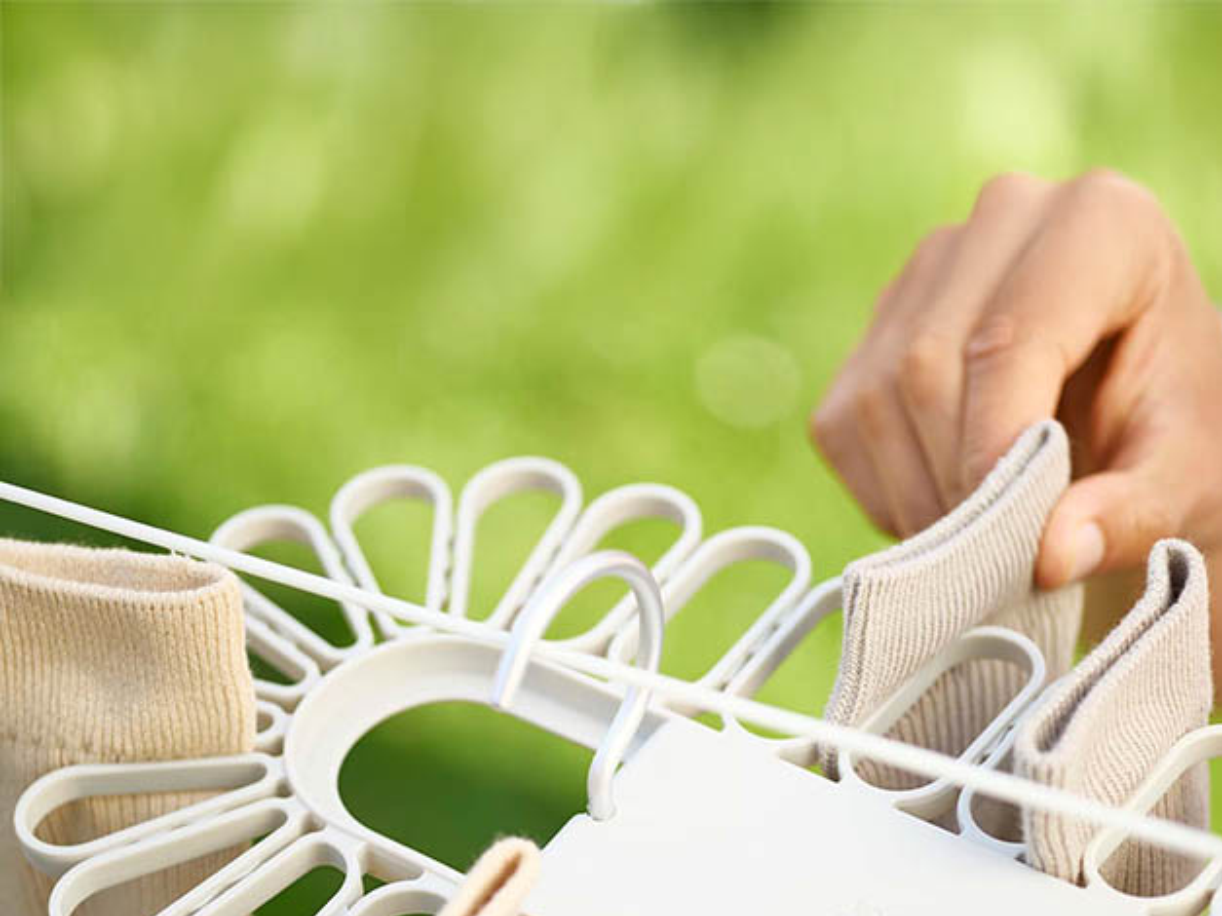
The white plastic loop located at (644, 657) lies at roughly 614 millimeters from the camera.
From the viewpoint of this photo, point (780, 854) is 592 millimeters away.
In this image, the depth of point (663, 872) is roughly 590 millimeters.
